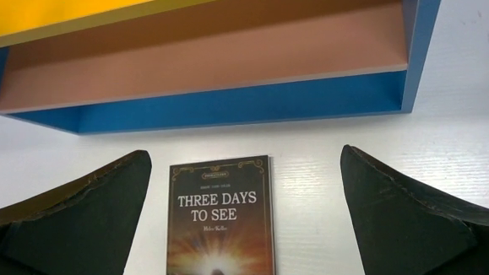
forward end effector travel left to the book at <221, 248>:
5.2cm
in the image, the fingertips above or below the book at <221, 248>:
Above
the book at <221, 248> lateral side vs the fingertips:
Left
